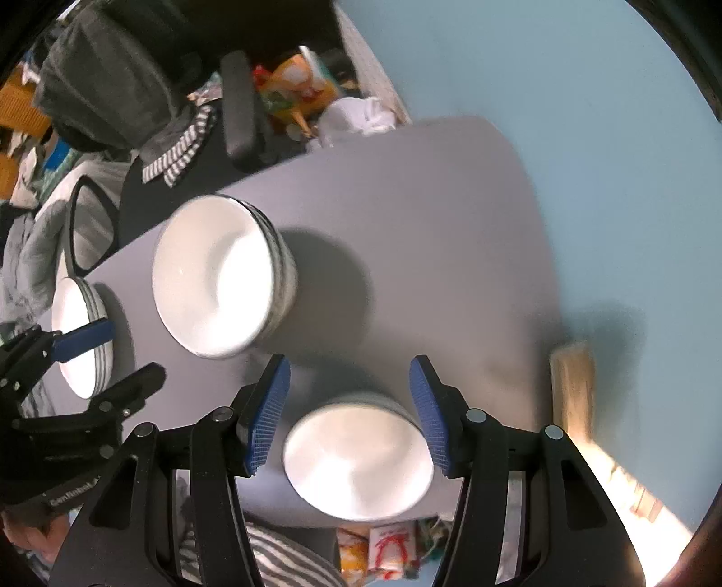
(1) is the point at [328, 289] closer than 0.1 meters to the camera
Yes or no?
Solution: No.
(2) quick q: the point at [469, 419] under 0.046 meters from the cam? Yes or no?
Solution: No.
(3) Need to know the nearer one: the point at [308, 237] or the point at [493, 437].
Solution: point at [493, 437]
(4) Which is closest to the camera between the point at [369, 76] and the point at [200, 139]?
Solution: point at [200, 139]
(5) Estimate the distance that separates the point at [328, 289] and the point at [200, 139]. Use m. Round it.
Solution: 0.49
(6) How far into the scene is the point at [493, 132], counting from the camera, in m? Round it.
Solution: 0.19
